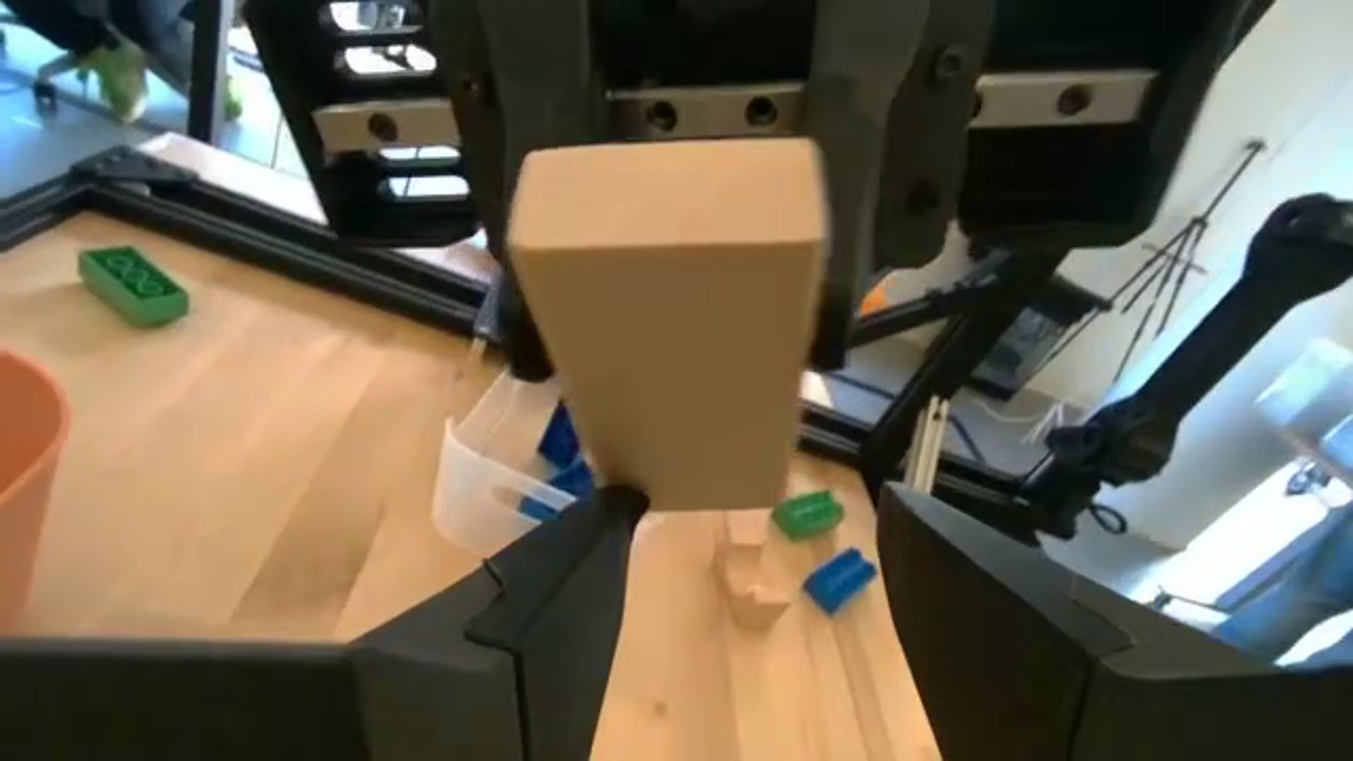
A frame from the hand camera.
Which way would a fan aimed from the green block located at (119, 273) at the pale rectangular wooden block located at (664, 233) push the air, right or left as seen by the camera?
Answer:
right
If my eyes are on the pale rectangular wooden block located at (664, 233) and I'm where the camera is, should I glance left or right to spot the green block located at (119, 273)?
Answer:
left
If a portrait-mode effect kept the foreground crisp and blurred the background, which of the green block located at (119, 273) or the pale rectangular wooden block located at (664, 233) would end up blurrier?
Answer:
the green block
